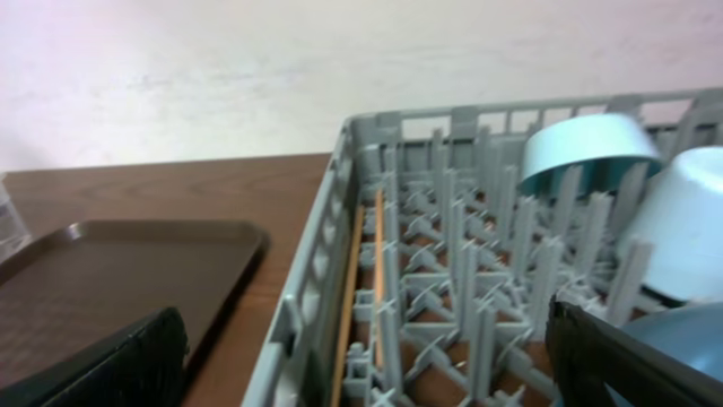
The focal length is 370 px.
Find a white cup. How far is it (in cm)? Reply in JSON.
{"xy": [676, 222], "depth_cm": 23.2}
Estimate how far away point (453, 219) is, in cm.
28.7
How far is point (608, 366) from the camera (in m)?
0.07
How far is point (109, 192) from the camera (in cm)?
59.3
